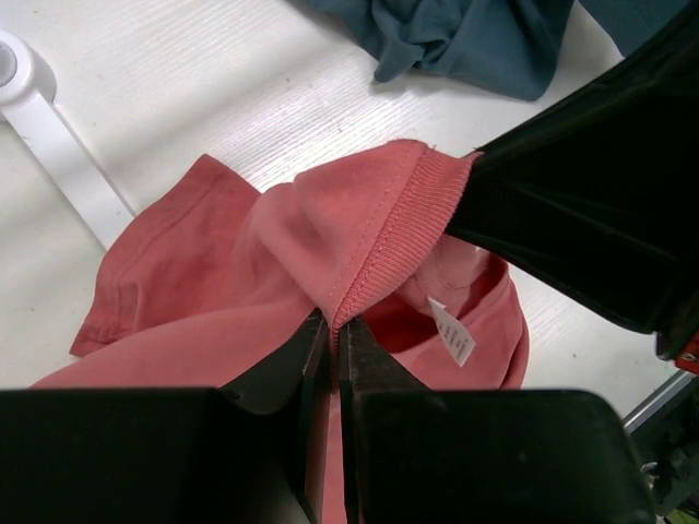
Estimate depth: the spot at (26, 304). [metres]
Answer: 0.316
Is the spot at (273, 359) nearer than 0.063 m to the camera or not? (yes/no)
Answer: no
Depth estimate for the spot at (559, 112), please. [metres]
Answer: 0.116
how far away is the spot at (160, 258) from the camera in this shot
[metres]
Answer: 0.309
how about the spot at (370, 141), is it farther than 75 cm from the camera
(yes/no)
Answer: no
